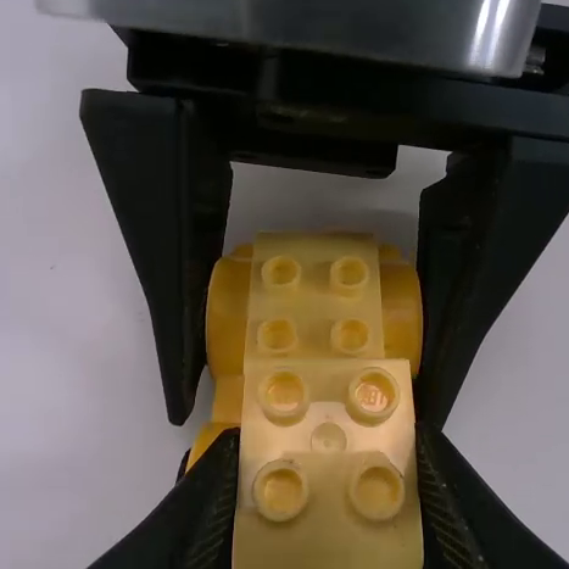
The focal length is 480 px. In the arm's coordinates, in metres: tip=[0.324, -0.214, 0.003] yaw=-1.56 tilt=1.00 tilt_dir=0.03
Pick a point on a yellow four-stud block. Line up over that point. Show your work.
Yellow four-stud block: pixel (328, 473)
Where the gripper would land: (334, 453)
Offset right in the picture ≈ 0.000 m
Offset up in the picture ≈ -0.006 m
Picture right, in the arm's axes = (cos(yaw), sin(yaw)) = (cos(-1.56), sin(-1.56)) = (0.011, -1.000)
Picture up, in the arm's axes = (-sin(yaw), cos(yaw)) = (1.000, 0.011)
Move = offset right × picture right + offset up × picture up = 0.000 × (0.011, -1.000) + (-0.006) × (1.000, 0.011) = (-0.006, 0.000) m
Target = tip + move = (0.324, -0.214) + (-0.006, 0.000) = (0.318, -0.214) m
Length of the move = √((-0.006)² + 0.000²) = 0.006 m
Lined up to begin with (within 0.02 m)? 0.006 < 0.02, so yes
